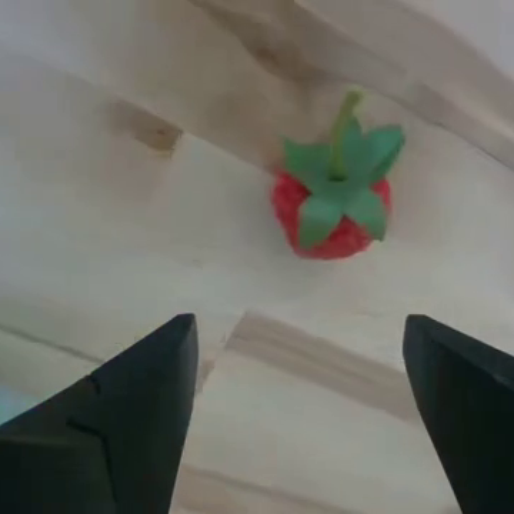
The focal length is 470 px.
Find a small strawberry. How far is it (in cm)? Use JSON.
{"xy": [330, 194], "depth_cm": 11.7}
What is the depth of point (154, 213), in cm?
14.3
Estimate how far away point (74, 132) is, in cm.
13.1
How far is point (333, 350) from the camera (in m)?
0.17
